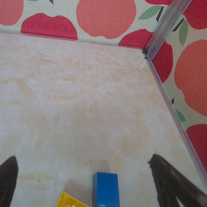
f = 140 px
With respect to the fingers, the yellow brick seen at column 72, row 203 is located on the left.
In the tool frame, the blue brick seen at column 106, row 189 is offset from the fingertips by 33 mm to the right, 125 mm down and 49 mm forward.
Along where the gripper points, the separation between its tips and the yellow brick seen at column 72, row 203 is 38 mm.
